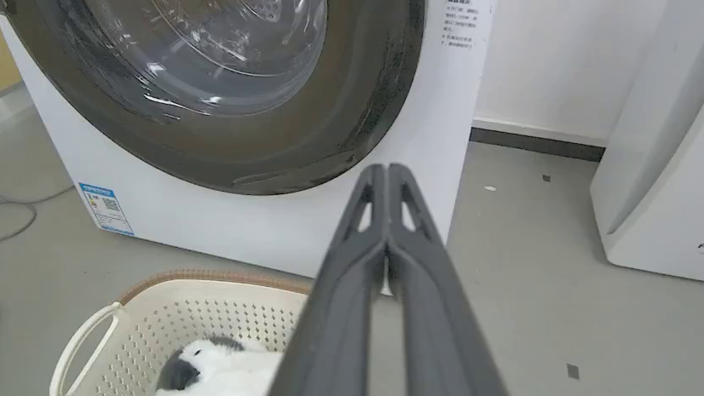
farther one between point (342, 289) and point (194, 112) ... point (194, 112)
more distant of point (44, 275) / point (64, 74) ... point (44, 275)
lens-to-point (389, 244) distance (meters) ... 0.084
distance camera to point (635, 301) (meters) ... 0.689
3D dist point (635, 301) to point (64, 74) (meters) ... 0.905
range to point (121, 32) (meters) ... 0.507
